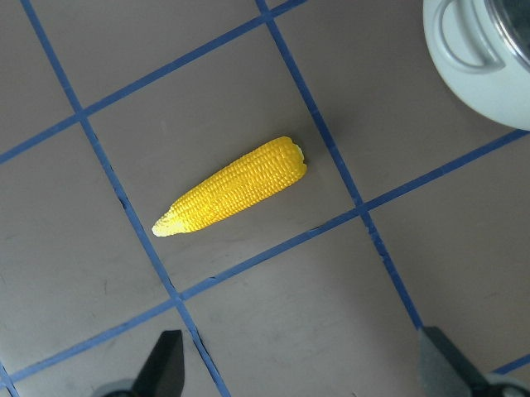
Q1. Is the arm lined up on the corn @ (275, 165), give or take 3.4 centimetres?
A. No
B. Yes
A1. A. No

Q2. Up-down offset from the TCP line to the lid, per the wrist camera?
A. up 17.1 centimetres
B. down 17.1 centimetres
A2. A. up 17.1 centimetres

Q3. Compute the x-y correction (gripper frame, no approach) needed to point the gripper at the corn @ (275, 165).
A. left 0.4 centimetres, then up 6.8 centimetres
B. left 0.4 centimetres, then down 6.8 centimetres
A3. A. left 0.4 centimetres, then up 6.8 centimetres

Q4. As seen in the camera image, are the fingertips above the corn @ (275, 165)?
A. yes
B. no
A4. B. no

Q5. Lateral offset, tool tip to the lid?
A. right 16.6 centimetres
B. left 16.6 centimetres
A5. A. right 16.6 centimetres

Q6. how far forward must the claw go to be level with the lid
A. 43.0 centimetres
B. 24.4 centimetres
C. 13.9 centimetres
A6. C. 13.9 centimetres

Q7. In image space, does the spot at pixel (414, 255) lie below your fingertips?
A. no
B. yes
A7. A. no

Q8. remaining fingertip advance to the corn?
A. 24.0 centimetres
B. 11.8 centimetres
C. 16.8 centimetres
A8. A. 24.0 centimetres

